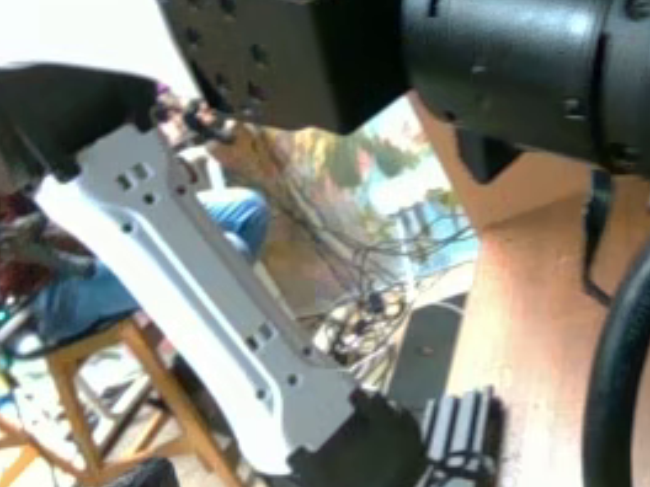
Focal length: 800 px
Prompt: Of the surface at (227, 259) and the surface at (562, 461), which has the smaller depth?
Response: The nearer to the camera, of the surface at (227, 259) and the surface at (562, 461), is the surface at (227, 259).

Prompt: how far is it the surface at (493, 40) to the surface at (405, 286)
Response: The 3D distance between the surface at (493, 40) and the surface at (405, 286) comes to 241.4 centimeters.

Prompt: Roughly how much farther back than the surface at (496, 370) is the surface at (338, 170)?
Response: Compared with the surface at (496, 370), the surface at (338, 170) is farther from the lens by 179.8 centimeters.

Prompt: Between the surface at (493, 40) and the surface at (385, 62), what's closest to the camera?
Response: The nearer to the camera, of the surface at (493, 40) and the surface at (385, 62), is the surface at (493, 40).

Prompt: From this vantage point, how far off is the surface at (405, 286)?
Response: The surface at (405, 286) is at a depth of 255.1 centimeters.

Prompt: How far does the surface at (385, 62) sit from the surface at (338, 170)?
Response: Going straight from the surface at (338, 170) to the surface at (385, 62) covers 233.4 centimeters.

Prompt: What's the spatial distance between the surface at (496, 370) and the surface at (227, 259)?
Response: Measured point to point, the surface at (496, 370) and the surface at (227, 259) are 36.2 centimeters apart.

